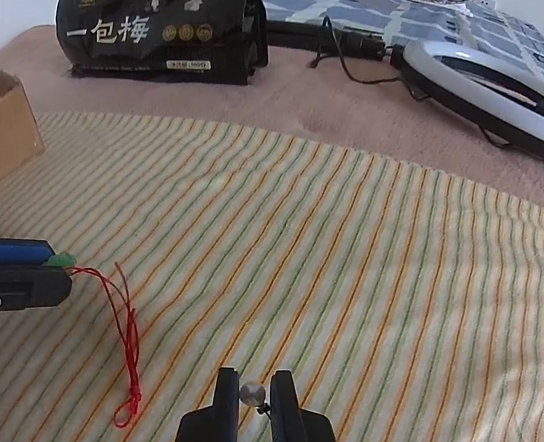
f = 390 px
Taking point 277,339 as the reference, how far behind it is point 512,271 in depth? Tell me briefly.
The distance from the camera to point 512,271 exceeds that to point 277,339 by 0.028 m.
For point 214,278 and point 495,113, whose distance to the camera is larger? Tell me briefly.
Measured from the camera, the farther of point 214,278 and point 495,113 is point 495,113.
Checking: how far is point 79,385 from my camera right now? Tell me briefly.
From the viewpoint of this photo, point 79,385 is 0.142 m away.
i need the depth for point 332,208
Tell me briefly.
The camera is separated from point 332,208 by 0.223 m.
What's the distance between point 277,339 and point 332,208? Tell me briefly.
The vector from point 277,339 to point 332,208 has a length of 0.091 m.
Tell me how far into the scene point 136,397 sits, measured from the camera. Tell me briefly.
In camera coordinates, point 136,397 has a depth of 0.139 m.
